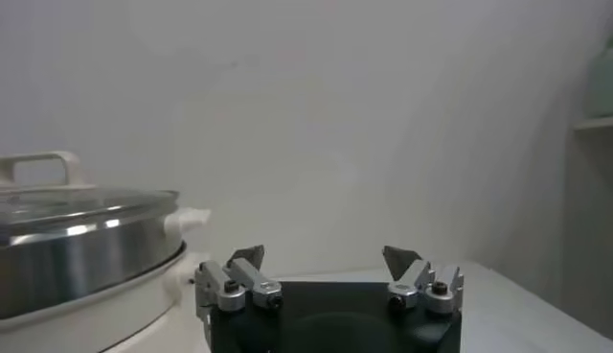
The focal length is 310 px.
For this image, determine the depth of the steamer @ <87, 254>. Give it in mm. 252 millimetres
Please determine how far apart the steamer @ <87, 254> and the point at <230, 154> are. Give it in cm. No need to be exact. 44 centimetres
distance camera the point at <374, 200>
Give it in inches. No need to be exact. 27 inches
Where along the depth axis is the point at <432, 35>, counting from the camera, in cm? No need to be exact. 67 centimetres
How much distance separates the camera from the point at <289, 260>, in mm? 693 millimetres
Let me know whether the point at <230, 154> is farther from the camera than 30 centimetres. Yep
